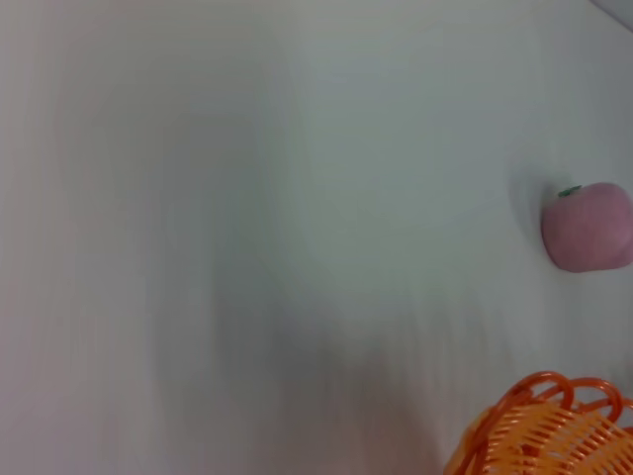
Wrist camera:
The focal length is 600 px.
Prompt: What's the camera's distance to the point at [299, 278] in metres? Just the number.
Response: 0.245

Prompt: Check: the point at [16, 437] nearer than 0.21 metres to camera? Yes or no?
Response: Yes.

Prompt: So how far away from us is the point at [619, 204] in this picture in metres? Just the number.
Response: 0.362

